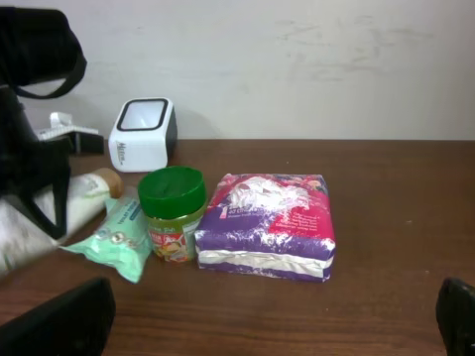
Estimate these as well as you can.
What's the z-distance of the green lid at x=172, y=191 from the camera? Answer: 31 centimetres.
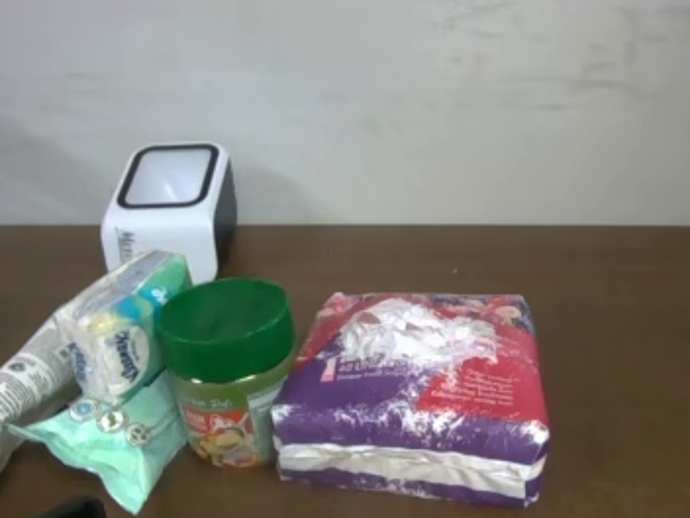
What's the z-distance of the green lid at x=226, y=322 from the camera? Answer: 31 centimetres.
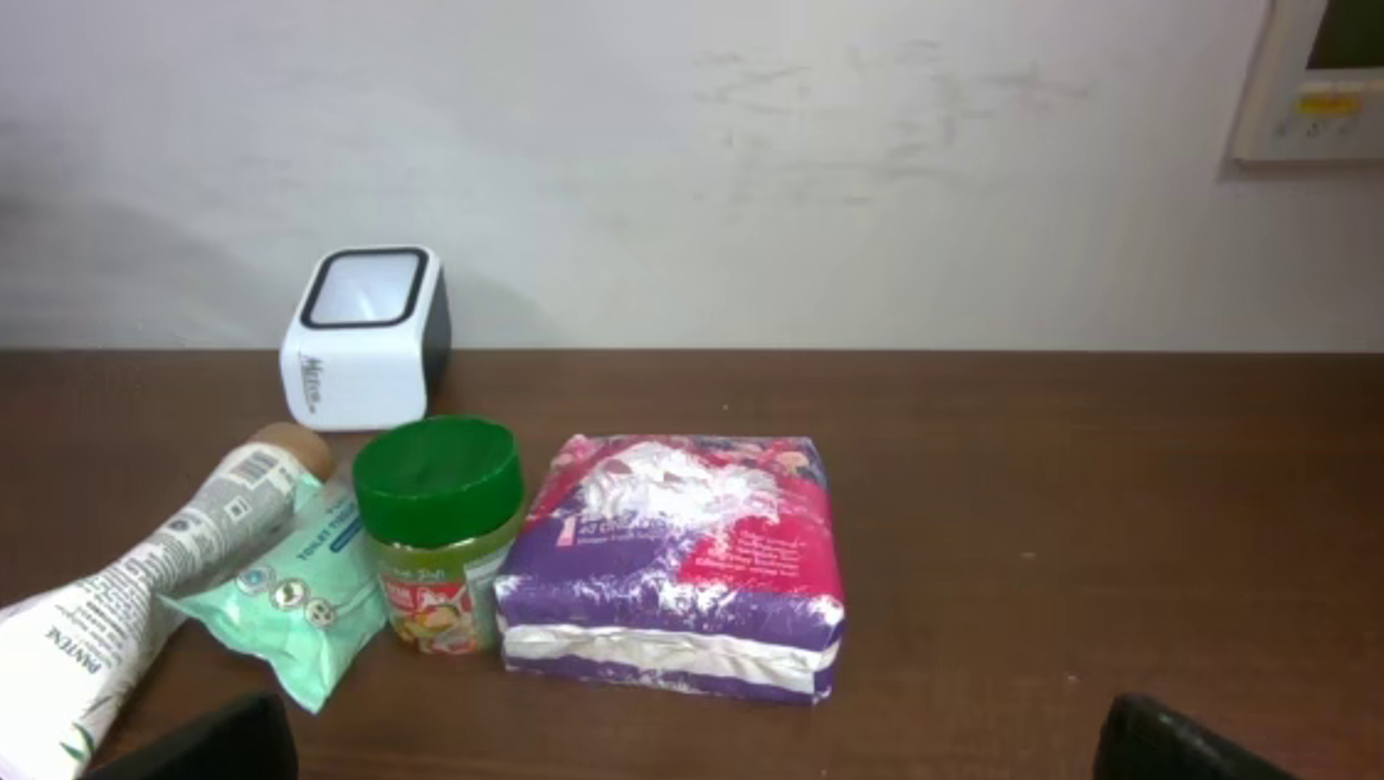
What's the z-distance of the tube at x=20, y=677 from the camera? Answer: 28 centimetres.
